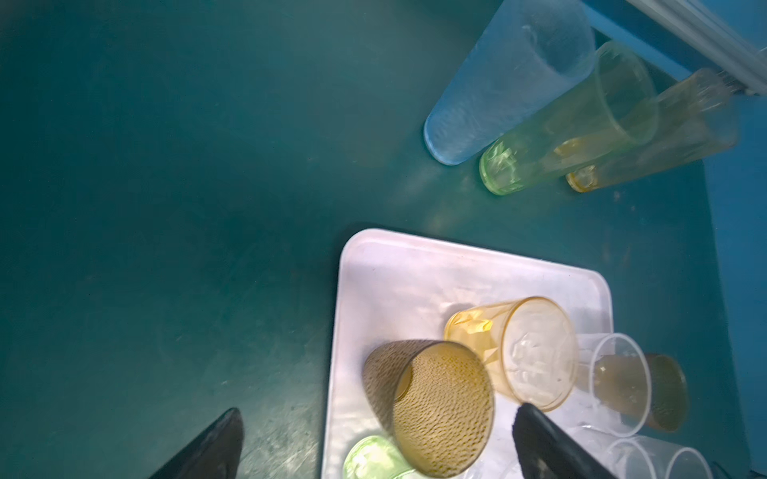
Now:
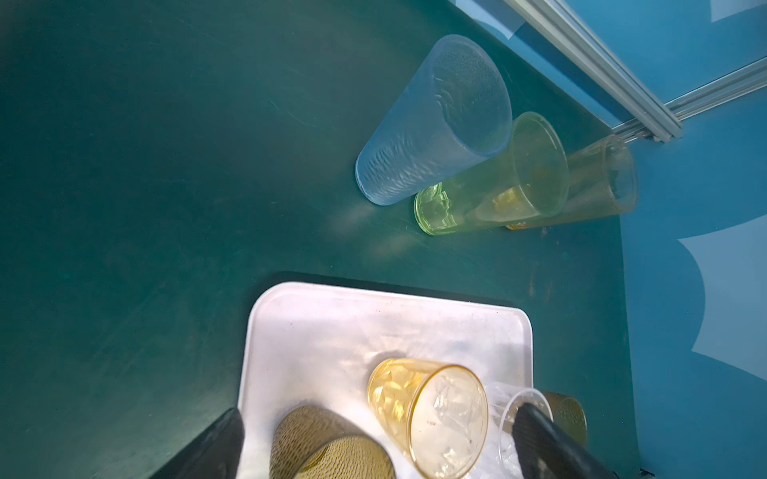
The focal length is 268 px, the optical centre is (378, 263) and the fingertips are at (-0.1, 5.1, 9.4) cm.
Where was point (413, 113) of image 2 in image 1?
[495, 50]
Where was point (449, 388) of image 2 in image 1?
[534, 323]
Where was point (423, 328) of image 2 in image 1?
[494, 284]
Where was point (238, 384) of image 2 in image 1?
[333, 320]
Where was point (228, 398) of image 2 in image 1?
[324, 330]
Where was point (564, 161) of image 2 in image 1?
[652, 93]
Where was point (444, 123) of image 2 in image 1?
[530, 49]
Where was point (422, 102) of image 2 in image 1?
[505, 36]
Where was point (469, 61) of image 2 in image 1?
[545, 1]
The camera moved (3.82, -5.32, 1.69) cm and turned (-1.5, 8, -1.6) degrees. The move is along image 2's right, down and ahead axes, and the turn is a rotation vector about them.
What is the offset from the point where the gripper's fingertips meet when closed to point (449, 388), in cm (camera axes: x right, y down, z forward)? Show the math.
Same point in image 1: (534, 323)
Lens distortion: small
With the camera's turn undone = (534, 323) rotated by (1.5, -8, 1.6) degrees = (485, 315)
Parallax in y = 315 − 388 = -73 px
Pixels from centre = 315 − 263 = 52 px
Depth = (focal length × move down − pixels from centre × move ahead) / parallax = (268 × (-5.32) − 52 × 1.69) / (-73) = (-1425.76 − 87.88) / (-73) = -1513.64 / (-73) = 20.7 cm
Right of the camera ≈ 5.5 cm
Down from the camera ≈ 9.0 cm
From the fingertips = (right, down, depth) − fingertips = (5.5, 9.0, 20.7) − (-0.1, 5.1, 9.4) = (5.6, 3.9, 11.3) cm
Is that point where the fingertips would close? no
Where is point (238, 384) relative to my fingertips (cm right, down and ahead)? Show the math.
Same point in image 1: (333, 320)
Lens distortion: small
With the camera's turn undone = (333, 320) rotated by (1.5, -8, 1.6) degrees = (292, 313)
Parallax in y = 313 − 384 = -71 px
Pixels from centre = 313 − 263 = 50 px
Depth = (focal length × move down − pixels from centre × move ahead) / parallax = (268 × (-5.32) − 50 × 1.69) / (-71) = (-1425.76 − 84.5) / (-71) = -1510.26 / (-71) = 21.3 cm
Right of the camera ≈ -11.1 cm
Down from the camera ≈ 8.9 cm
From the fingertips = (right, down, depth) − fingertips = (-11.1, 8.9, 21.3) − (-0.1, 5.1, 9.4) = (-11.0, 3.8, 11.9) cm
Is that point where the fingertips would close? no
